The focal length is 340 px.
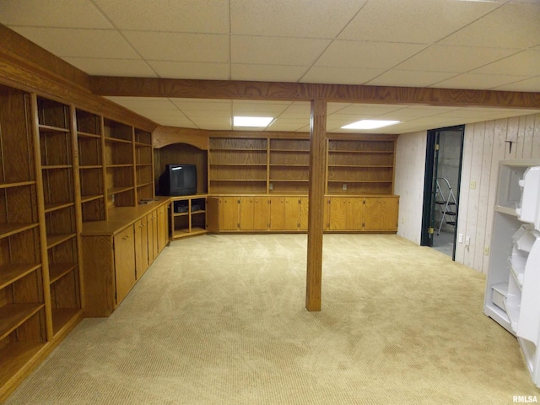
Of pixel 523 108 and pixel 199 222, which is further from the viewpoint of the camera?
pixel 199 222

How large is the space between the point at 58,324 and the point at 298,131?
5196 millimetres

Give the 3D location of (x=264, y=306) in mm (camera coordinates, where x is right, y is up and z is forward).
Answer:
(-57, -1080, 3494)

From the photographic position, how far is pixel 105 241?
3164mm

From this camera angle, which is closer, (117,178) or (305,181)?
(117,178)

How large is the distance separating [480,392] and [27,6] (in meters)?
3.39

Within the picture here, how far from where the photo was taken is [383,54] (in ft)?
7.39

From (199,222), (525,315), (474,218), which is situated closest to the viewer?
(525,315)

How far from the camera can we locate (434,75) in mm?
2752

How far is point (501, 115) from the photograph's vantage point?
4121mm

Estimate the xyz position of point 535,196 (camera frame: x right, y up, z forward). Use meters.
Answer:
(1.89, 0.05, 2.40)

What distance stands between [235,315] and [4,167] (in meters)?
2.24

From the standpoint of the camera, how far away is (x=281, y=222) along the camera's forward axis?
272 inches

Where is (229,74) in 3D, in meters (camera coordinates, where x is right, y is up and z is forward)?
(-0.34, 1.06, 2.79)

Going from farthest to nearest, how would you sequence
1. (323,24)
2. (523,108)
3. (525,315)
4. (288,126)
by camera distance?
1. (288,126)
2. (523,108)
3. (525,315)
4. (323,24)

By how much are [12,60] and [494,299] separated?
170 inches

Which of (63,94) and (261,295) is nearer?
(63,94)

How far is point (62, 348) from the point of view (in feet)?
8.70

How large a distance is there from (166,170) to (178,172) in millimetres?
228

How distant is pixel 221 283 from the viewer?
4.12 m

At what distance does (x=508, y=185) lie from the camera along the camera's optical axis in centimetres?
322

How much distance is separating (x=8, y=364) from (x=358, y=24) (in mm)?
3053

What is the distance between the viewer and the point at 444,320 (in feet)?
10.6
